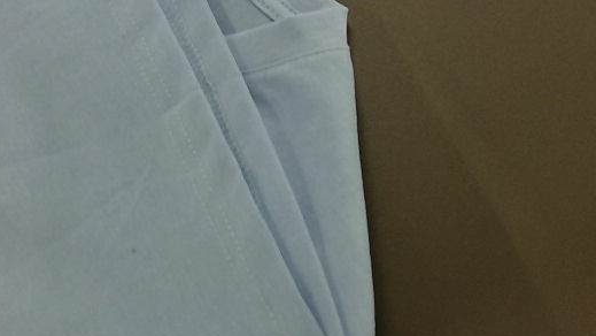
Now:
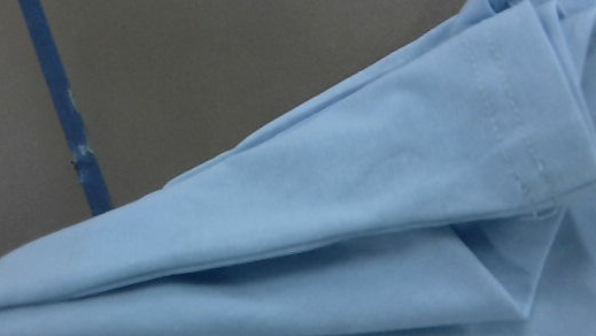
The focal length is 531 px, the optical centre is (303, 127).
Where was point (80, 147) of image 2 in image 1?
out of view
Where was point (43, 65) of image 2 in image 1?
out of view
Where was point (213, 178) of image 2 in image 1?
out of view
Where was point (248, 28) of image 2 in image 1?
out of view
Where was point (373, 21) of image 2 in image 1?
out of view
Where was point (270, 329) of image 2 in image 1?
out of view
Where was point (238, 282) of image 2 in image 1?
out of view
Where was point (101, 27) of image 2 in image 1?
out of view
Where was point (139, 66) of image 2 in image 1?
out of view
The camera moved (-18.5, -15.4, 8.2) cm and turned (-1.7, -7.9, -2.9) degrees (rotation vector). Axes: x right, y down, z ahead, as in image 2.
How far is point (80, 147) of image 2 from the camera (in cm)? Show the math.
Same point in image 1: out of view, so can't triangulate
Depth by eye ≈ 22.3 cm
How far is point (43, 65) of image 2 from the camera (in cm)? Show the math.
Same point in image 1: out of view, so can't triangulate
Depth by eye ≈ 23.3 cm
